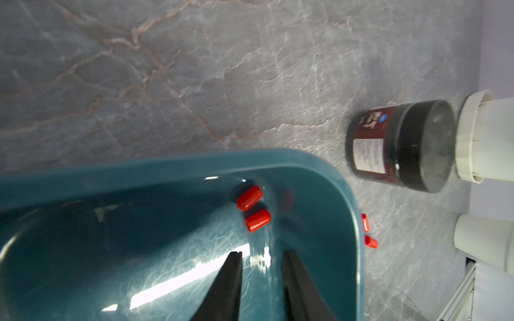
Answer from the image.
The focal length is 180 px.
How much should the hand move in the plane perpendicular to the gripper's axis to point right at the teal rectangular plastic storage box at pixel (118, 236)?
[a] right by 2.9 in, up by 0.5 in
[b] left by 2.9 in, up by 0.5 in

[b] left by 2.9 in, up by 0.5 in

Sideways adjustment for the small black round canister?
[a] left by 4.2 in
[b] right by 4.2 in

[b] right by 4.2 in

Along the approach direction, how far must the gripper still advance to reach the small black round canister?
[a] 2.6 in
[b] 3.7 in

[a] 2.6 in

How far is the teal rectangular plastic storage box from me, looking through this camera?
[a] 1.0 in
[b] 2.0 in
[c] 3.7 in
[d] 0.5 in

[c] 3.7 in

